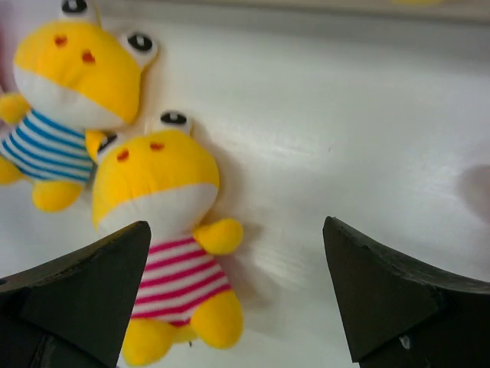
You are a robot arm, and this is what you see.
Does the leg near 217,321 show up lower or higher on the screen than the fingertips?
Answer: lower
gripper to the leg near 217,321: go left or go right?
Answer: left
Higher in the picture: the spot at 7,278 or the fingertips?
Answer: the fingertips
